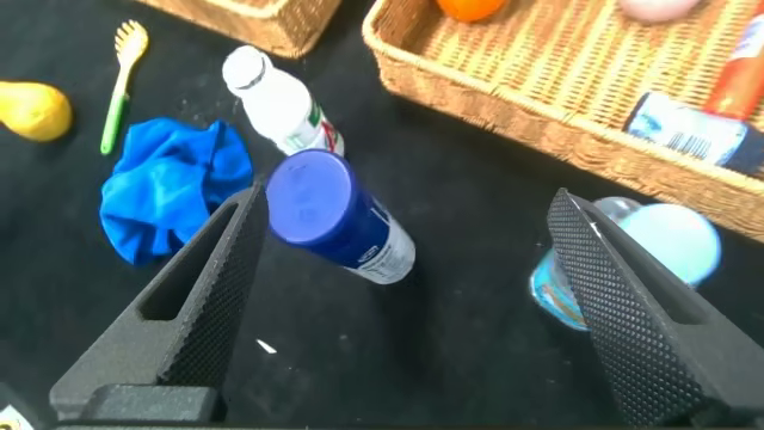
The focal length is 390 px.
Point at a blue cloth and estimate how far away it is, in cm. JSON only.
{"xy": [184, 166], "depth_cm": 37.4}
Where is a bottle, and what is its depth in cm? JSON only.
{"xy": [288, 118], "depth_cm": 29.0}
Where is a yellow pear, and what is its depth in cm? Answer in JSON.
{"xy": [36, 108], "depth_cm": 45.6}
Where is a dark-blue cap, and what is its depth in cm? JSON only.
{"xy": [312, 191], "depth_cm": 18.4}
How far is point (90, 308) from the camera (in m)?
0.413
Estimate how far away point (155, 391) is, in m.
0.064
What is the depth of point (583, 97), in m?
0.331
